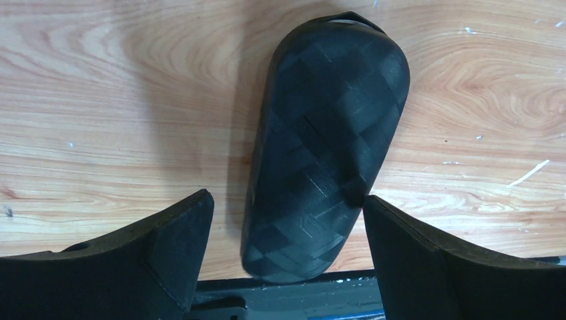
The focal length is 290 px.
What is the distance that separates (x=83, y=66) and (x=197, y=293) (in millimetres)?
181

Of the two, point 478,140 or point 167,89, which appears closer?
point 167,89

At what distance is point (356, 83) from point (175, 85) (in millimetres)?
81

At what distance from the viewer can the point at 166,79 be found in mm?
130

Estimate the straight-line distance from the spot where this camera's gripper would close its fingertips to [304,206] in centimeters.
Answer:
1.1

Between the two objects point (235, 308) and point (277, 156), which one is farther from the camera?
point (235, 308)

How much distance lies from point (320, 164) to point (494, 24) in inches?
4.53

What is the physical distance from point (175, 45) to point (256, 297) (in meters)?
0.21

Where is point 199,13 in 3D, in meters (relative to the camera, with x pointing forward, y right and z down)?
(0.118, -0.037, -0.061)

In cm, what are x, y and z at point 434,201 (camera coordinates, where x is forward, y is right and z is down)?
(21.9, 11.2, 3.0)

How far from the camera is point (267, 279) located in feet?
0.58

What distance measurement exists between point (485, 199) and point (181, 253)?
234 mm

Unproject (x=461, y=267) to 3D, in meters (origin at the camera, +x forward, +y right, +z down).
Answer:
(0.065, 0.039, 0.024)

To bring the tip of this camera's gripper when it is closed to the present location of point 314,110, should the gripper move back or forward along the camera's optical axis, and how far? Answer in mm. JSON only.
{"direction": "back", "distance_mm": 28}

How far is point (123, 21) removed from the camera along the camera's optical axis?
0.374 ft

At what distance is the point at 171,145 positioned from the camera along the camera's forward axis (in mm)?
150

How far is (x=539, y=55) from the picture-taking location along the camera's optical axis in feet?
0.53

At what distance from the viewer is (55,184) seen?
150 millimetres

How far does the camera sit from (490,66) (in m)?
0.16

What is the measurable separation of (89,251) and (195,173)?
0.09 meters

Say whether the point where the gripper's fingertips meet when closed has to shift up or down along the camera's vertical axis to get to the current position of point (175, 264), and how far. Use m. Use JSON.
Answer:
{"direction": "down", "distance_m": 0.018}

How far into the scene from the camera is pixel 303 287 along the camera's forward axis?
0.25 m

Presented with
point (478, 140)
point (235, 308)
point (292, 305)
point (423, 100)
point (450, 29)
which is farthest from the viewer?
point (292, 305)

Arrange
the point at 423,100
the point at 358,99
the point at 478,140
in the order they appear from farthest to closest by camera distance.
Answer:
the point at 478,140 > the point at 423,100 > the point at 358,99

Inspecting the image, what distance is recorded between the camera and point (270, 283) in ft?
0.79

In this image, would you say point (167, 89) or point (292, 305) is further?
point (292, 305)

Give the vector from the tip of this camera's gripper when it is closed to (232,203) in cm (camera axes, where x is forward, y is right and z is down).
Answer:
(3.2, -3.4, 0.7)
